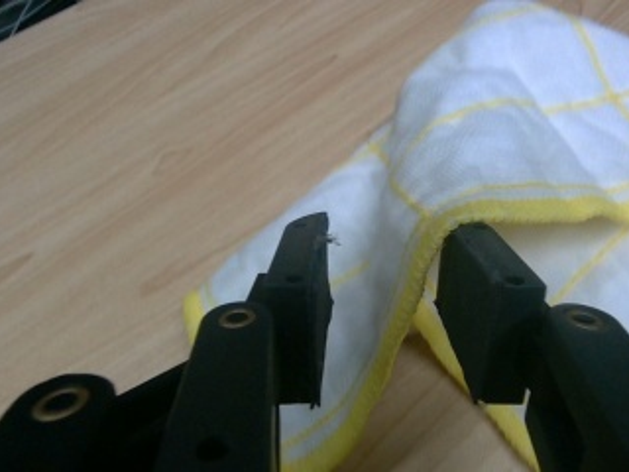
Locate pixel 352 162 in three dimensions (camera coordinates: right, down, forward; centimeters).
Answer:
(1.6, -3.0, 17.4)

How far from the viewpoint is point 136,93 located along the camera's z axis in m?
0.248

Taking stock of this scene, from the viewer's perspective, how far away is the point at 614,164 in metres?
0.126

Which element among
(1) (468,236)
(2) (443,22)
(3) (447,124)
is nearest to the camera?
(1) (468,236)

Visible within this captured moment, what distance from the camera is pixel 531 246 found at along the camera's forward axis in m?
0.131

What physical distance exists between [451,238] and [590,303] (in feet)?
0.230

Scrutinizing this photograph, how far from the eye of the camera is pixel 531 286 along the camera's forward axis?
70 mm

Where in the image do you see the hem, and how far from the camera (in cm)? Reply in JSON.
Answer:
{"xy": [519, 209], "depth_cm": 9.9}

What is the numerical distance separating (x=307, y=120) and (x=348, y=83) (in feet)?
0.102

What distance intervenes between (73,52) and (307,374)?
29.4 centimetres

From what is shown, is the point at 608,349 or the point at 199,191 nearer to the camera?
the point at 608,349

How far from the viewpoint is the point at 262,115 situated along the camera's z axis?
21.7 cm

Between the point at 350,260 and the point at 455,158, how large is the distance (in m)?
0.053

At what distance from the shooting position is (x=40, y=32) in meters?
0.307

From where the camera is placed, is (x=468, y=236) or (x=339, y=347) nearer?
(x=468, y=236)

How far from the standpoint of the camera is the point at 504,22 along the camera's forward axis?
0.156 m

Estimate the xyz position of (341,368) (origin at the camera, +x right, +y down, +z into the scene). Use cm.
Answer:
(0.8, 4.1, 13.1)

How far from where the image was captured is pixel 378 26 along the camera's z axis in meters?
0.235
